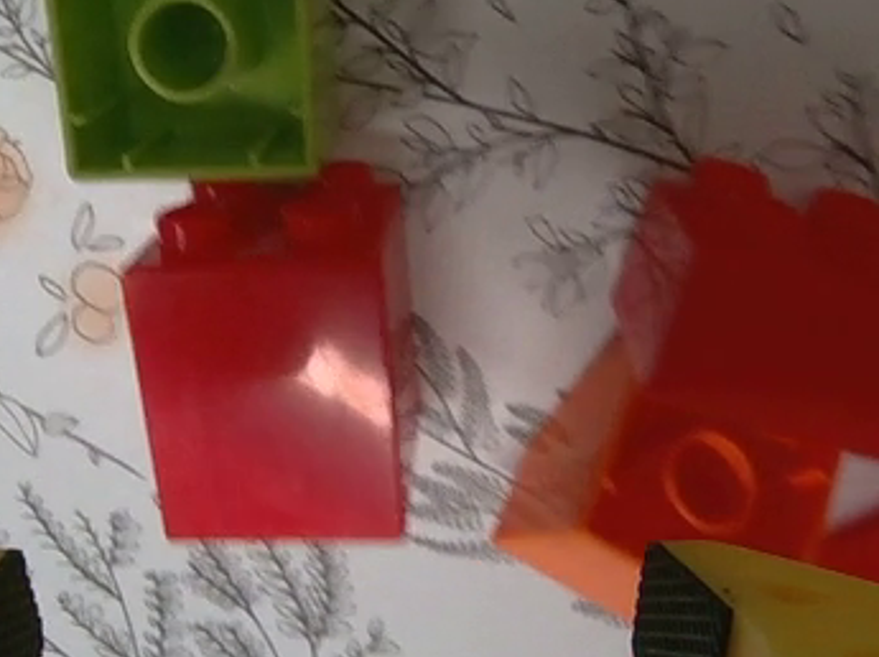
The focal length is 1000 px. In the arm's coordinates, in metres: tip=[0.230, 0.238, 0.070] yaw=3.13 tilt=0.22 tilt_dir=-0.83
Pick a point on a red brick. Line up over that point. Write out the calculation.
Red brick: pixel (276, 352)
Going straight down, the gripper lands at: (369, 445)
Gap right in the image ≈ -0.011 m
Gap up in the image ≈ 0.012 m
Image right, in the arm's axes = (cos(yaw), sin(yaw)) = (cos(3.13), sin(3.13)) = (-1.000, 0.012)
Image up, in the arm's axes = (-sin(yaw), cos(yaw)) = (-0.012, -1.000)
Move = gap right × image right + gap up × image up = -0.011 × (-1.000, 0.012) + 0.012 × (-0.012, -1.000) = (0.011, -0.012) m
New position = tip + move = (0.230, 0.238) + (0.011, -0.012) = (0.241, 0.226) m
Distance to move = √(0.011² + (-0.012)²) = 0.016 m
Lined up already (within 0.02 m)? 0.016 < 0.02, so yes
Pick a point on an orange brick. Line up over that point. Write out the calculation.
Orange brick: pixel (676, 480)
Going straight down, the gripper lands at: (369, 445)
Gap right in the image ≈ 0.038 m
Gap up in the image ≈ -0.008 m
Image right, in the arm's axes = (cos(yaw), sin(yaw)) = (cos(3.13), sin(3.13)) = (-1.000, 0.012)
Image up, in the arm's axes = (-sin(yaw), cos(yaw)) = (-0.012, -1.000)
Move = gap right × image right + gap up × image up = 0.038 × (-1.000, 0.012) + (-0.008) × (-0.012, -1.000) = (-0.038, 0.008) m
New position = tip + move = (0.230, 0.238) + (-0.038, 0.008) = (0.192, 0.246) m
Distance to move = √((-0.038)² + 0.008²) = 0.039 m
Lined up already (within 0.02 m)? 0.039 ≥ 0.02, so no
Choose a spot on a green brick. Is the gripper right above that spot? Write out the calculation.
Green brick: pixel (187, 42)
Going straight down, the gripper lands at: (369, 445)
Gap right in the image ≈ -0.025 m
Gap up in the image ≈ 0.047 m
Image right, in the arm's axes = (cos(yaw), sin(yaw)) = (cos(3.13), sin(3.13)) = (-1.000, 0.012)
Image up, in the arm's axes = (-sin(yaw), cos(yaw)) = (-0.012, -1.000)
Move = gap right × image right + gap up × image up = -0.025 × (-1.000, 0.012) + 0.047 × (-0.012, -1.000) = (0.024, -0.047) m
New position = tip + move = (0.230, 0.238) + (0.024, -0.047) = (0.254, 0.191) m
Distance to move = √(0.024² + (-0.047)²) = 0.053 m
Lined up (within 0.02 m)? 0.053 ≥ 0.02, so no
